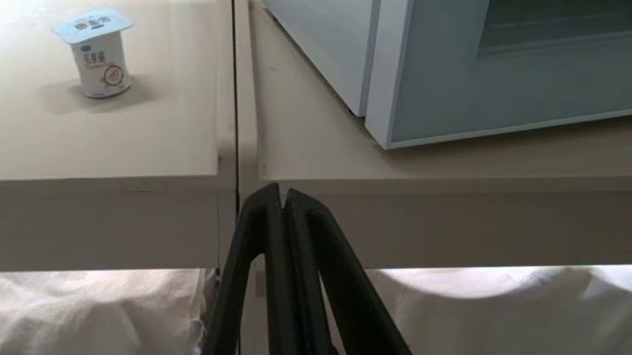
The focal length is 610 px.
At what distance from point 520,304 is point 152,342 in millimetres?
447

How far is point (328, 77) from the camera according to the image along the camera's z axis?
22.51 inches

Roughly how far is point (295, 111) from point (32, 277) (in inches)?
17.32

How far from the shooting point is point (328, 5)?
54.3 cm

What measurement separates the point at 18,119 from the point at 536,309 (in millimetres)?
618

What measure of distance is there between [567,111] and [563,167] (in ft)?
0.18

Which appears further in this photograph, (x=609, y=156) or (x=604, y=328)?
(x=604, y=328)

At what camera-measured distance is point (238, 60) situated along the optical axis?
22.60 inches

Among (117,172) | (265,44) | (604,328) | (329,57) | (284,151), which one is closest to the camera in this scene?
(117,172)

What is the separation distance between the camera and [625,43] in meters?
0.52

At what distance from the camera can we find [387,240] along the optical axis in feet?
1.68

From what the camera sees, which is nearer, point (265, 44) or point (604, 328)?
point (265, 44)

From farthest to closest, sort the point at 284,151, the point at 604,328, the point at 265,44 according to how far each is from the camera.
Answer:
the point at 604,328, the point at 265,44, the point at 284,151

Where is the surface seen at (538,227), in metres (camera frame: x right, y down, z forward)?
(0.177, 0.042, 0.520)

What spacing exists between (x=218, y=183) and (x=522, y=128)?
25.0 centimetres

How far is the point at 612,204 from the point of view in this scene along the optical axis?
51.6 cm

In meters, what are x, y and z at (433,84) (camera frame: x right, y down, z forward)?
(0.083, -0.066, 0.464)

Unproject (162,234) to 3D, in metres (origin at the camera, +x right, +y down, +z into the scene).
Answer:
(-0.126, 0.047, 0.485)

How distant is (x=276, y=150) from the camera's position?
49.7 centimetres

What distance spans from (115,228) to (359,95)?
224mm

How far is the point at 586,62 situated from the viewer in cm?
51.6

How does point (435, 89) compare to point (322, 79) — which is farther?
point (322, 79)

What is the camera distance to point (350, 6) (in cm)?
49.8
